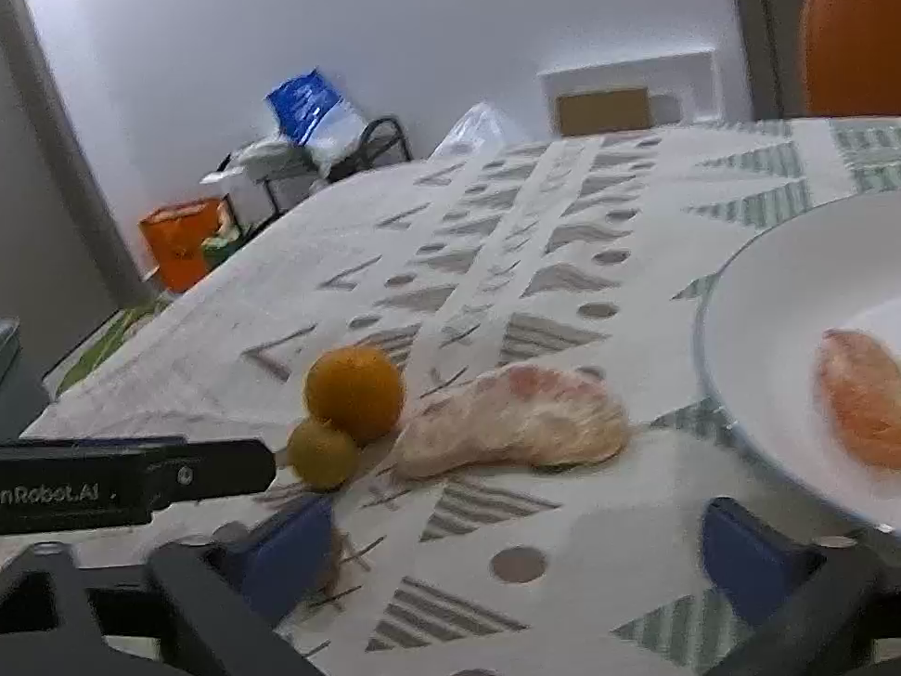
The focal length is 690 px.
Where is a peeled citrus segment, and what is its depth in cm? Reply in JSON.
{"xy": [878, 419], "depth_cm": 19.2}
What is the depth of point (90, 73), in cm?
223.8
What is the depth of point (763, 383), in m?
0.22
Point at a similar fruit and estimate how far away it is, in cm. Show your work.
Pixel: (353, 389)
Edge pixels: (313, 364), (400, 415)
Apparent size = √((400 − 313)² + (415 − 364)²) = 101 px
Real size ≈ 4.2 cm
Depth = focal length × real size / apparent size = 690 × 4.2 / 101 = 28.7 cm
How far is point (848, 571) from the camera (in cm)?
8.0
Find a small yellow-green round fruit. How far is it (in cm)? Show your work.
Pixel: (321, 452)
Edge pixels: (295, 427), (348, 479)
Apparent size = √((348 − 295)² + (479 − 427)²) = 74 px
Real size ≈ 2.9 cm
Depth = focal length × real size / apparent size = 690 × 2.9 / 74 = 27.0 cm
